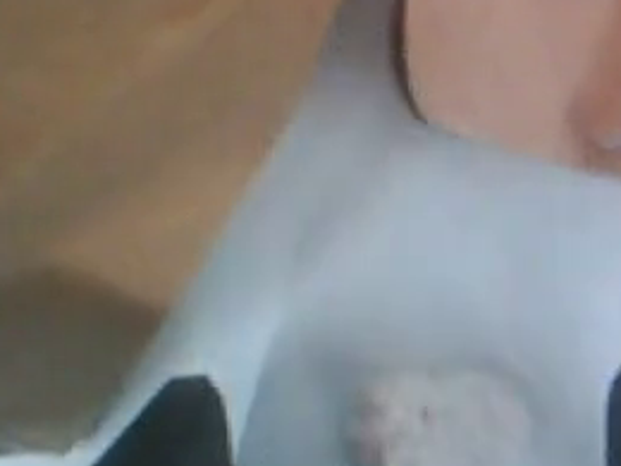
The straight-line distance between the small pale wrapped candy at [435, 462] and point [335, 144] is 3.7 cm.
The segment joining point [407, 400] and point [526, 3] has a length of 4.5 cm.
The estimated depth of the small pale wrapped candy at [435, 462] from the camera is 12.9 cm.
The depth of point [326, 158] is 13.3 cm.
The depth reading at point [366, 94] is 13.3 cm.
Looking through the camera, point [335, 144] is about 13.3 cm away.
